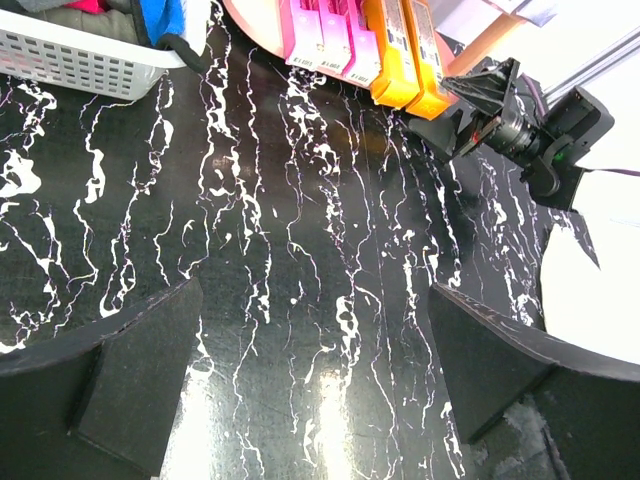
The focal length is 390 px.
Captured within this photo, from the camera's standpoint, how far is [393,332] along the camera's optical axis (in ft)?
1.441

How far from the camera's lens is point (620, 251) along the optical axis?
0.721 metres

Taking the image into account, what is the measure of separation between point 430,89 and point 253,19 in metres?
0.237

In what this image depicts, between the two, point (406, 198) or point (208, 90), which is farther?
point (406, 198)

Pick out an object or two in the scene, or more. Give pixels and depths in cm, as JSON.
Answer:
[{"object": "marbled table", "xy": [300, 200], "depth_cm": 43.6}]

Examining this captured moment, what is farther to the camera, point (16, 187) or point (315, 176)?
point (315, 176)

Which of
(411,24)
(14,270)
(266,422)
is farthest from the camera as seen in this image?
(411,24)

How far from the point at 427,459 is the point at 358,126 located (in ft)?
1.330

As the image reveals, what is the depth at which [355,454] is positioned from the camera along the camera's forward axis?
371mm

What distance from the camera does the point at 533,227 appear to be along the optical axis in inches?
25.53

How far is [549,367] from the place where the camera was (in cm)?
7.4

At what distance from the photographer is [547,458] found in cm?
7.4

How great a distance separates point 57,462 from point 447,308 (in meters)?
0.110

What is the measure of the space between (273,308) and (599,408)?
333mm

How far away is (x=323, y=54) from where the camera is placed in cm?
44.8

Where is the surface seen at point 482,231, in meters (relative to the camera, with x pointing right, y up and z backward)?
(0.239, 0.018, -0.577)

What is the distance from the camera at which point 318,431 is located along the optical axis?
36.1 cm

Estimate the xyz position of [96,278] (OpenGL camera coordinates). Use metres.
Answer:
(-0.182, -0.028, -0.314)
